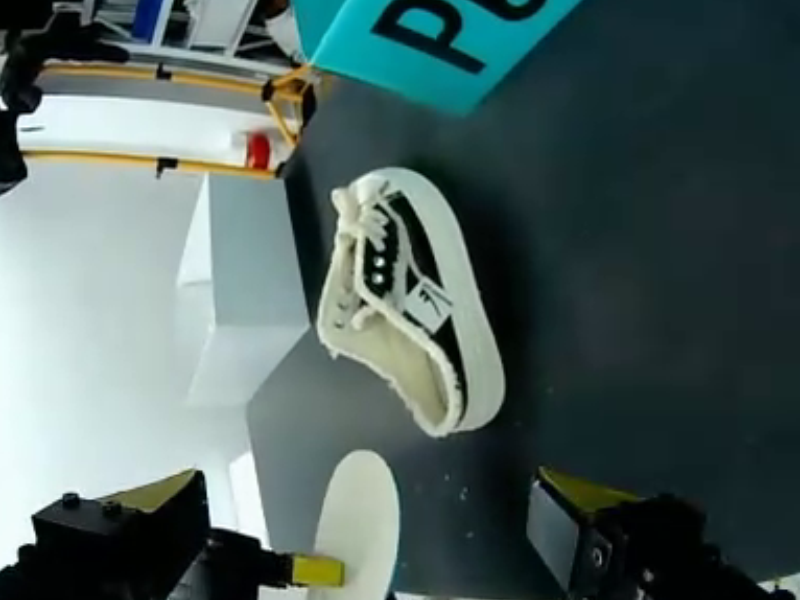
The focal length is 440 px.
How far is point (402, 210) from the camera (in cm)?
37.3
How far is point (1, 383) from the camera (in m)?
1.246
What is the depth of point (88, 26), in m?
1.409
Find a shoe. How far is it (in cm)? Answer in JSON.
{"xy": [400, 308], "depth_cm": 32.1}
